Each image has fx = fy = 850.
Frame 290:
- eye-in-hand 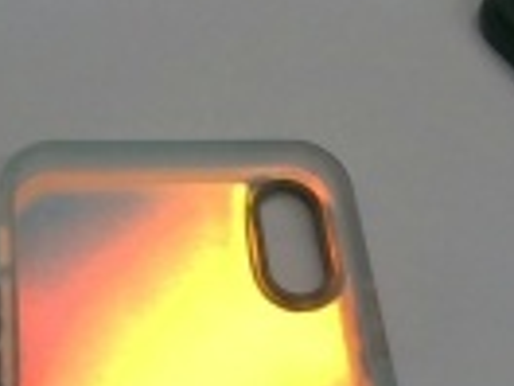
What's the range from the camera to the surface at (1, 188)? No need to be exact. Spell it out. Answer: seven inches
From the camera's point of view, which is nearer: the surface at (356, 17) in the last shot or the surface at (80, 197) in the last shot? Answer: the surface at (80, 197) in the last shot
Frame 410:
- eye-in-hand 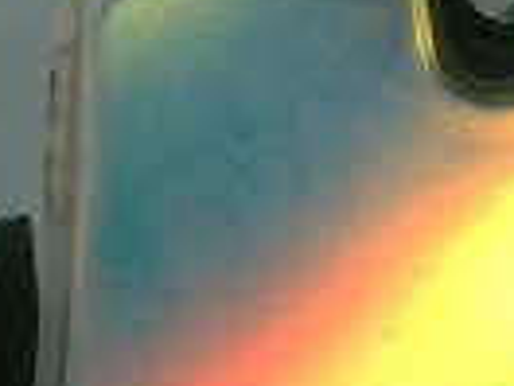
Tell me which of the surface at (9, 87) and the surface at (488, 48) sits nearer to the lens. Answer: the surface at (488, 48)
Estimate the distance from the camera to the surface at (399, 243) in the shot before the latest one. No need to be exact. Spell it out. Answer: eight inches
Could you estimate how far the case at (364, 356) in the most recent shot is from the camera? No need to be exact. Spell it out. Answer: three inches
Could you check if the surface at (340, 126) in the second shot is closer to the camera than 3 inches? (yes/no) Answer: no
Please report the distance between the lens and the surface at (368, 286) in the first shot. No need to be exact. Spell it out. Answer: seven inches
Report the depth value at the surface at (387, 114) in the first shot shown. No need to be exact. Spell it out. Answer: eight inches
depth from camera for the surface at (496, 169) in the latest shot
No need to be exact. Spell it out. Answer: four inches
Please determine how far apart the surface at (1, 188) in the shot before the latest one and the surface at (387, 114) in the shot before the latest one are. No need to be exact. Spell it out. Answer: four inches
